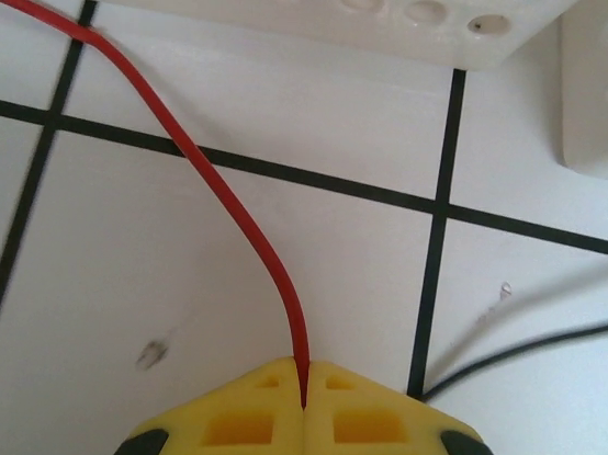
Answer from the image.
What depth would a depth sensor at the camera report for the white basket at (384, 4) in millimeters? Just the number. 94
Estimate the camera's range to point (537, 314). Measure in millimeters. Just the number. 113
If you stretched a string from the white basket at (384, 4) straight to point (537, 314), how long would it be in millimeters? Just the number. 85
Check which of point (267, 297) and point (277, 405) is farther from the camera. point (267, 297)
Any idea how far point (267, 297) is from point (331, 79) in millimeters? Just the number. 59
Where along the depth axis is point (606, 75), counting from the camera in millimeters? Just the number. 102
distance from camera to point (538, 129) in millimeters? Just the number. 121
